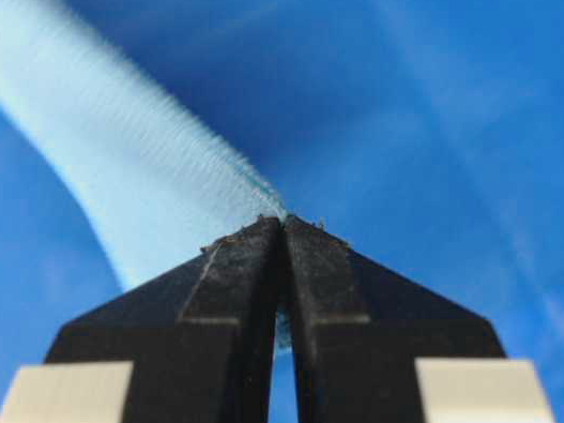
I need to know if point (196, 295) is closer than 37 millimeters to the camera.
no
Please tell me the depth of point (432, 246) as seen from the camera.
around 310 millimeters
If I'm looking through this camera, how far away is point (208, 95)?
around 308 millimeters
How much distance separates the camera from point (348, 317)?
around 84 millimeters
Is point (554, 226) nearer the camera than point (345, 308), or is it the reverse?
point (345, 308)
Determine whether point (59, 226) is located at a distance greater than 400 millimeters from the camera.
no
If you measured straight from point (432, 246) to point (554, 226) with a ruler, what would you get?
around 58 millimeters
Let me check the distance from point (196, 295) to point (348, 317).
around 21 millimeters
